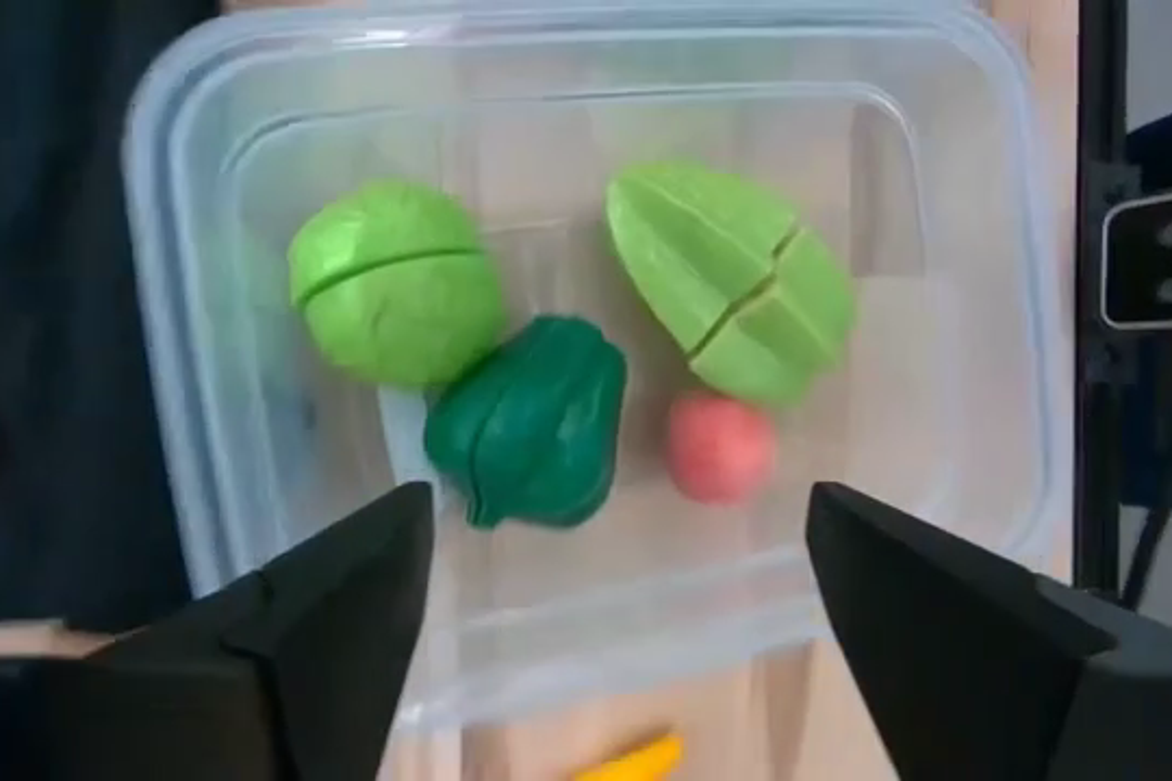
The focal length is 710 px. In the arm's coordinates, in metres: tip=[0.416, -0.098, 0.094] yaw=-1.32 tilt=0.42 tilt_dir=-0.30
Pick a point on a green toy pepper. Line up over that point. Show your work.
Green toy pepper: at (526, 419)
Going straight down, the gripper lands at: (556, 476)
Error right in the image ≈ -0.008 m
Error up in the image ≈ 0.013 m
Image right, in the arm's axes = (cos(yaw), sin(yaw)) = (cos(-1.32), sin(-1.32)) = (0.248, -0.969)
Image up, in the arm's axes = (-sin(yaw), cos(yaw)) = (0.969, 0.248)
Move = error right · image right + error up · image up = -0.008 · (0.248, -0.969) + 0.013 · (0.969, 0.248) = (0.011, 0.011) m
Target = tip + move = (0.416, -0.098) + (0.011, 0.011) = (0.427, -0.087) m
Length of the move = √(0.011² + 0.011²) = 0.016 m
Lined up to begin with (within 0.02 m)? 0.016 < 0.02, so yes
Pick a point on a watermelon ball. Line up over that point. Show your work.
Watermelon ball: at (723, 445)
Going straight down, the gripper lands at: (556, 476)
Error right in the image ≈ 0.050 m
Error up in the image ≈ 0.006 m
Image right, in the arm's axes = (cos(yaw), sin(yaw)) = (cos(-1.32), sin(-1.32)) = (0.248, -0.969)
Image up, in the arm's axes = (-sin(yaw), cos(yaw)) = (0.969, 0.248)
Move = error right · image right + error up · image up = 0.050 · (0.248, -0.969) + 0.006 · (0.969, 0.248) = (0.018, -0.047) m
Target = tip + move = (0.416, -0.098) + (0.018, -0.047) = (0.434, -0.145) m
Length of the move = √(0.018² + (-0.047)²) = 0.050 m
Lined up to begin with (within 0.02 m)? 0.050 ≥ 0.02, so no
